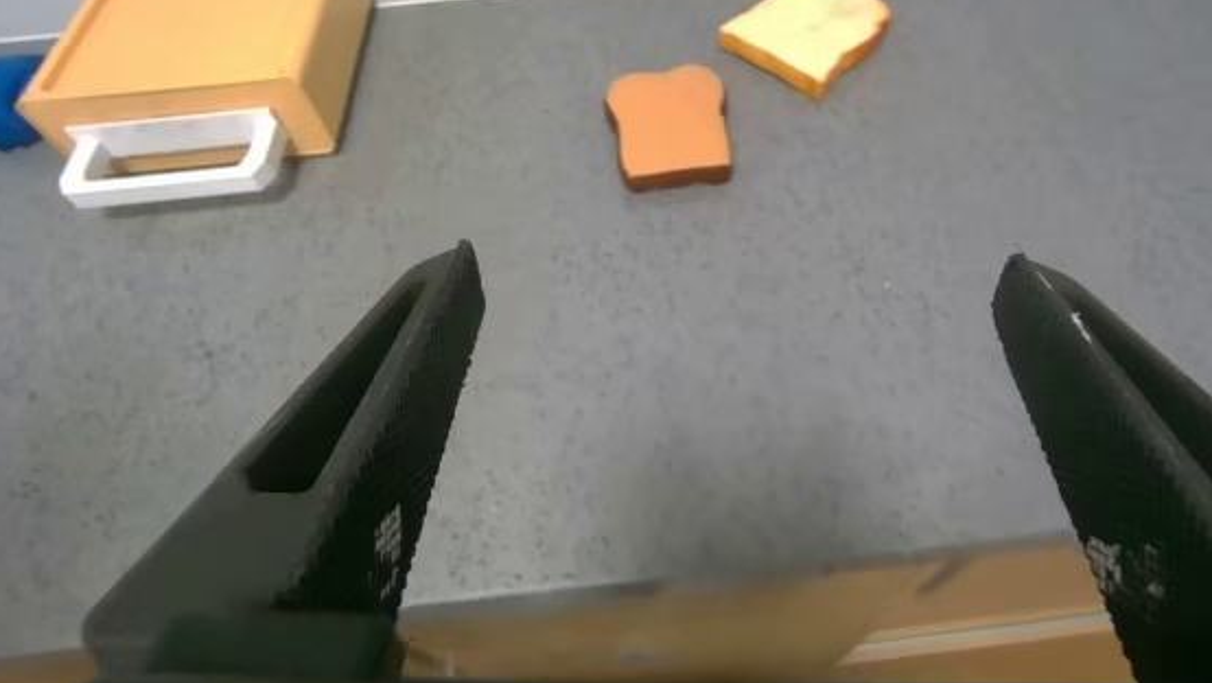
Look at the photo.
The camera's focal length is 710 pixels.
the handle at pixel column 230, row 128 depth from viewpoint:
52.7 cm
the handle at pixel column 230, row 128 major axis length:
15.4 cm
